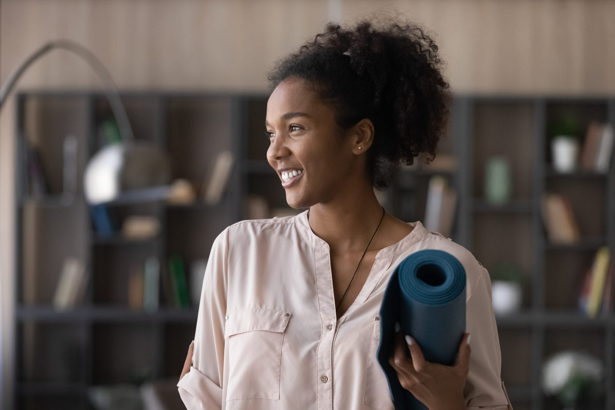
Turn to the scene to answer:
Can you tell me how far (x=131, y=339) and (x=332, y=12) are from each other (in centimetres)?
276

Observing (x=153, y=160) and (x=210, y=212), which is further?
(x=210, y=212)

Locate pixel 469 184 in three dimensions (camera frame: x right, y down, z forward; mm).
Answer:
(1100, -139, 4281)

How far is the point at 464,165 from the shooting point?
4270 mm

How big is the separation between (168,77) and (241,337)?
3.56 m

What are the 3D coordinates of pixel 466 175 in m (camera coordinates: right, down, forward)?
(1.08, -0.20, 4.28)

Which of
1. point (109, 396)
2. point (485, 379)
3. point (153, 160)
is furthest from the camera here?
point (109, 396)

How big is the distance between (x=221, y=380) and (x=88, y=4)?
3.91m

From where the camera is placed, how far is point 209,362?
136 cm

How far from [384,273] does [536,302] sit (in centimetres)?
326

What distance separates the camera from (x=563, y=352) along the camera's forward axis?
4363 mm

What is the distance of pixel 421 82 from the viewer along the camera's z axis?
1.35 m

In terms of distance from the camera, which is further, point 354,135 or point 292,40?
point 292,40

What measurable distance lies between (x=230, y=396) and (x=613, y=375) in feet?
12.5

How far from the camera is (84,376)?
4.27 meters

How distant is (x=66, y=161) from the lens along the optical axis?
175 inches

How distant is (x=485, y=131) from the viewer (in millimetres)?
4492

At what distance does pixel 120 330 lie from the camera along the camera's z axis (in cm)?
448

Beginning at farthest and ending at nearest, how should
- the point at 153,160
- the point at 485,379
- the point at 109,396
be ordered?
the point at 109,396, the point at 153,160, the point at 485,379

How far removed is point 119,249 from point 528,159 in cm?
299

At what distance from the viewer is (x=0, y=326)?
4.40 metres

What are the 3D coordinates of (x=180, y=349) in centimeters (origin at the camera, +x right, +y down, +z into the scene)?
(-90, 103, 446)

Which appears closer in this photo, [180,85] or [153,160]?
[153,160]
